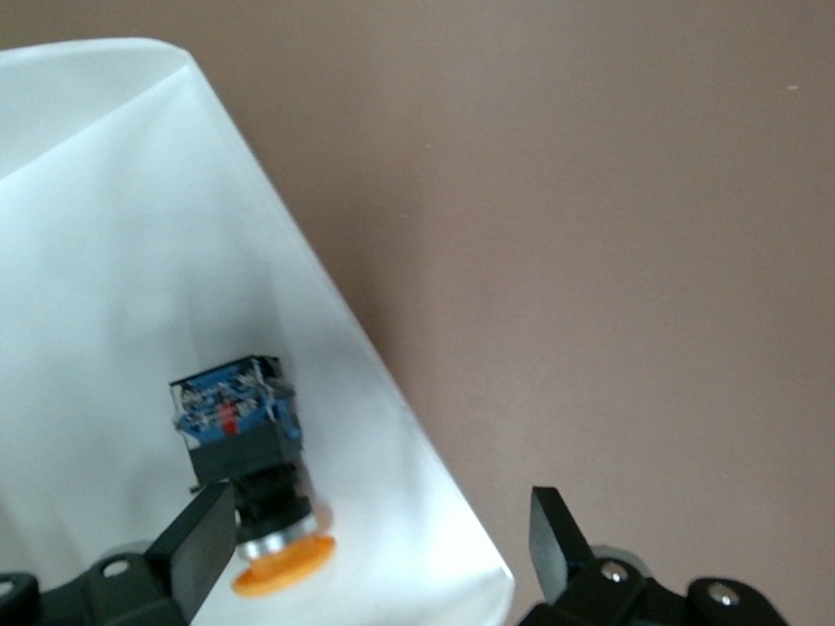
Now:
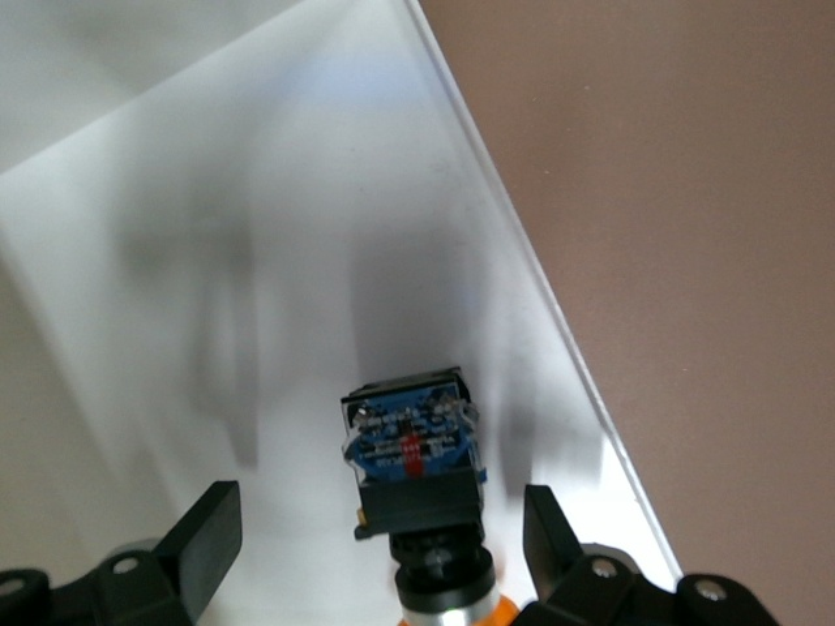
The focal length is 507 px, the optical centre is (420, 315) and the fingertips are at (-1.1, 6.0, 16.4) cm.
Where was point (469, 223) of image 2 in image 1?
[272, 247]
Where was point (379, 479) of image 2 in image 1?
[203, 441]
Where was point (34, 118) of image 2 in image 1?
out of view
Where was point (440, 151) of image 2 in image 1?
[245, 198]
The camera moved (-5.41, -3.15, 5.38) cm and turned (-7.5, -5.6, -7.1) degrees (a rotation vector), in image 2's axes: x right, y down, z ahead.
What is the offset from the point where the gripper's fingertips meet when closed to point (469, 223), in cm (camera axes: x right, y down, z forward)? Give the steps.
In image 1: (272, 247)
Lens distortion: small
Without the rotation = (272, 247) rotated by (7.5, 5.6, 7.1) degrees = (335, 165)
Shift in x = 335 − 469 = -134 px
Pixels from centre = 335 − 420 = -85 px
Depth = (focal length × move right − pixels from centre × move ahead) ÷ shift = (507 × (-5.41) − (-85) × 5.38) ÷ (-134) = (-2742.87 − (-457.3)) ÷ (-134) = -2285.57 ÷ (-134) = 17.1 cm
Right of the camera = (x − centre x) × depth ÷ focal length = (469 − 420) × 17.1 ÷ 507 = 1.7 cm
Down from the camera = (y − centre y) × depth ÷ focal length = (223 − 315) × 17.1 ÷ 507 = -3.1 cm
Offset = (right, down, depth) − fingertips = (1.7, -3.1, 17.1) − (-1.1, 6.0, 16.4) = (2.8, -9.1, 0.7) cm
Is that point where the fingertips would close? no
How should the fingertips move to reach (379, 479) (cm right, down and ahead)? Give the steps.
In image 1: (203, 441)
Lens distortion: small
Without the rotation = (203, 441) rotated by (7.5, 5.6, 7.1) degrees = (254, 346)
Shift in y = 346 − 479 = -133 px
Pixels from centre = 346 − 315 = 31 px
Depth = (focal length × move down − pixels from centre × move ahead) ÷ shift = (507 × (-3.15) − 31 × 5.38) ÷ (-133) = (-1597.05 − 166.78) ÷ (-133) = -1763.83 ÷ (-133) = 13.3 cm
Right of the camera = (x − centre x) × depth ÷ focal length = (379 − 420) × 13.3 ÷ 507 = -1.1 cm
Down from the camera = (y − centre y) × depth ÷ focal length = (479 − 315) × 13.3 ÷ 507 = 4.3 cm
Offset = (right, down, depth) − fingertips = (-1.1, 4.3, 13.3) − (-1.1, 6.0, 16.4) = (0.0, -1.7, -3.1) cm
Is that point where the fingertips would close? no
